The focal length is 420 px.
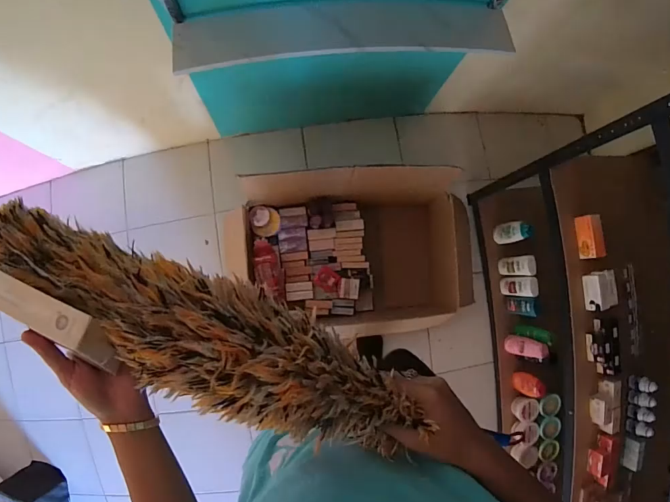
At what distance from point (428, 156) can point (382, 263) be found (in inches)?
14.93

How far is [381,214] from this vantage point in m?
1.234

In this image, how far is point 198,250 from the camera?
124.2cm

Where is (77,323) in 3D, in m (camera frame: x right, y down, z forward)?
(-0.161, 0.042, 0.223)

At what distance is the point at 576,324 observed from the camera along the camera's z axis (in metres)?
0.806

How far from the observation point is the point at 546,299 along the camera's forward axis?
1.042 metres

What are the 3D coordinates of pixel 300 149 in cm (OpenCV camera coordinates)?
(-10.6, -32.4, 129.2)

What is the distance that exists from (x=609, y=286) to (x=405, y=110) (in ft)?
2.537

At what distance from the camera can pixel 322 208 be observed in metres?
1.139

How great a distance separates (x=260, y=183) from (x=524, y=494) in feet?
2.847

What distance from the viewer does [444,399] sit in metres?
0.338

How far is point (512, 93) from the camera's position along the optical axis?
122.9 centimetres

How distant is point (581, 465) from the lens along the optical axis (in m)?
0.778

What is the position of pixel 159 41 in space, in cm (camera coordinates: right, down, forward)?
(-39.7, -49.3, 81.1)

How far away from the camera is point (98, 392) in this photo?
0.963ft
